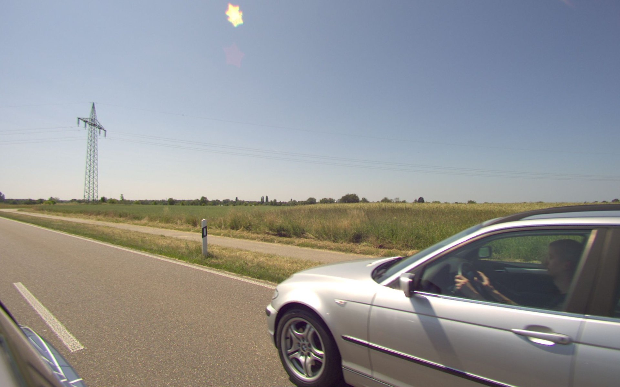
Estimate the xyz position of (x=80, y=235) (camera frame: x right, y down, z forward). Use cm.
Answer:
(-997, 185, 1430)

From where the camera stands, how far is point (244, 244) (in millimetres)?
13330

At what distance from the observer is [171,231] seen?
1948cm

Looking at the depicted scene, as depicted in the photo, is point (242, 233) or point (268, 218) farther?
point (268, 218)

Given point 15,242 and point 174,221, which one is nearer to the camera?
point 15,242

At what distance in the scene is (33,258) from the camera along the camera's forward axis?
8367 mm

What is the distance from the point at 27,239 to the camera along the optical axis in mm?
12702

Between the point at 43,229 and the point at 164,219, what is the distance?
745 cm

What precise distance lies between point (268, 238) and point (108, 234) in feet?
22.1

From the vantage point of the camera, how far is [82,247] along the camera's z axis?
1039 cm

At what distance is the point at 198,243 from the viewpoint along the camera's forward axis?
493 inches

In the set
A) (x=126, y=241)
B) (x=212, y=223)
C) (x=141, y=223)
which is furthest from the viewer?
(x=141, y=223)

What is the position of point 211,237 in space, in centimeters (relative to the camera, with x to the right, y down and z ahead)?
(-471, 221, 1610)

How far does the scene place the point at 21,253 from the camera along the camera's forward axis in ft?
30.4

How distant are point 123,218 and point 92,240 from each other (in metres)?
19.7

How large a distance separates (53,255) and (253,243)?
6901 millimetres

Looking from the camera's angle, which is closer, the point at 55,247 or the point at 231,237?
the point at 55,247

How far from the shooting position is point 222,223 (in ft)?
63.0

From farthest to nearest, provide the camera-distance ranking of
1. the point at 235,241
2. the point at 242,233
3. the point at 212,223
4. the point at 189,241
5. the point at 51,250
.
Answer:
1. the point at 212,223
2. the point at 242,233
3. the point at 235,241
4. the point at 189,241
5. the point at 51,250

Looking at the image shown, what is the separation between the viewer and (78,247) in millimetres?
10272

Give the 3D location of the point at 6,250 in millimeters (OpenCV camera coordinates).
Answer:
(-9225, 1733, 9952)

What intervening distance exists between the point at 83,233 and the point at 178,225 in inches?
313

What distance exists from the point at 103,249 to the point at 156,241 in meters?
2.13
